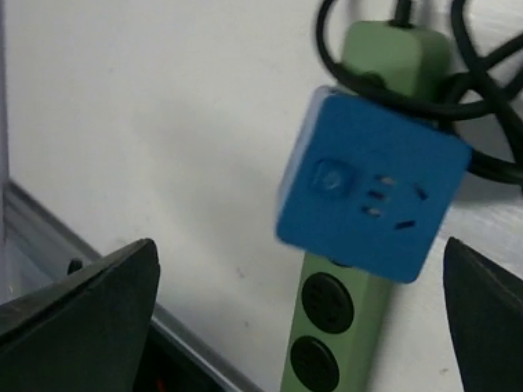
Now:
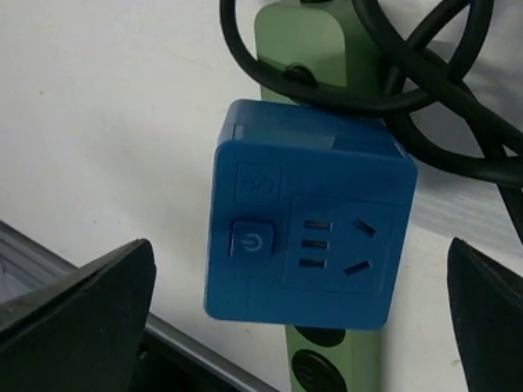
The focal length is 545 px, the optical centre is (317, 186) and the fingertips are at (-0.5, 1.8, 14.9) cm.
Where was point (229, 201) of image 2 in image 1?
[322, 142]
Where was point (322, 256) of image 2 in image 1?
[380, 207]
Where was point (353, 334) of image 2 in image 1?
[360, 324]
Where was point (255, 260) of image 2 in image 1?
[328, 197]
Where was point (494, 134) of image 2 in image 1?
out of view
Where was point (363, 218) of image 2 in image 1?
[420, 184]
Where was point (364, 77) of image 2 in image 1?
[425, 94]
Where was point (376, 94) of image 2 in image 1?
[436, 104]
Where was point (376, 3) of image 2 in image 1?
[464, 27]
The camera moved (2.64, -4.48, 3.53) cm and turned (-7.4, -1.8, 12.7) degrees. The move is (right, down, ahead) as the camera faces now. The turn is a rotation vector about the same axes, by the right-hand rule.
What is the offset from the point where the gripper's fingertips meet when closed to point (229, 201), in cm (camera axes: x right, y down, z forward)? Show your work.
Match in image 1: (322, 142)
Lens distortion: small
Corrected for the turn = (322, 142) rotated by (7.4, 1.8, -12.7) degrees = (321, 69)
Disparity in y = 69 - 201 = -132 px
Pixels from centre = 69 - 186 = -117 px
Depth = (focal length × move down - pixels from centre × move ahead) / disparity = (545 × (-4.48) - (-117) × 3.53) / (-132) = (-2441.6 - (-413.01)) / (-132) = -2028.59 / (-132) = 15.4 cm
Right of the camera = (x - centre x) × depth / focal length = (229 - 317) × 15.4 / 545 = -2.5 cm
Down from the camera = (y - centre y) × depth / focal length = (201 - 186) × 15.4 / 545 = 0.4 cm
Offset = (right, down, depth) - fingertips = (-2.5, 0.4, 15.4) - (-0.5, 1.8, 14.9) = (-2.0, -1.4, 0.5) cm
If I closed now, would that point be between the fingertips? maybe
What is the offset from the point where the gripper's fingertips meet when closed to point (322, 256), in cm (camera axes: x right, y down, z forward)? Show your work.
Match in image 1: (380, 207)
Lens distortion: small
Corrected for the turn = (380, 207) rotated by (7.4, 1.8, -12.7) degrees = (393, 121)
Disparity in y = 121 - 256 = -135 px
Pixels from centre = 121 - 186 = -65 px
Depth = (focal length × move down - pixels from centre × move ahead) / disparity = (545 × (-4.48) - (-65) × 3.53) / (-135) = (-2441.6 - (-229.45)) / (-135) = -2212.15 / (-135) = 16.4 cm
Right of the camera = (x - centre x) × depth / focal length = (322 - 317) × 16.4 / 545 = 0.2 cm
Down from the camera = (y - centre y) × depth / focal length = (256 - 186) × 16.4 / 545 = 2.1 cm
Offset = (right, down, depth) - fingertips = (0.2, 2.1, 16.4) - (-0.5, 1.8, 14.9) = (0.7, 0.3, 1.5) cm
If I closed now, would that point be between the fingertips? maybe
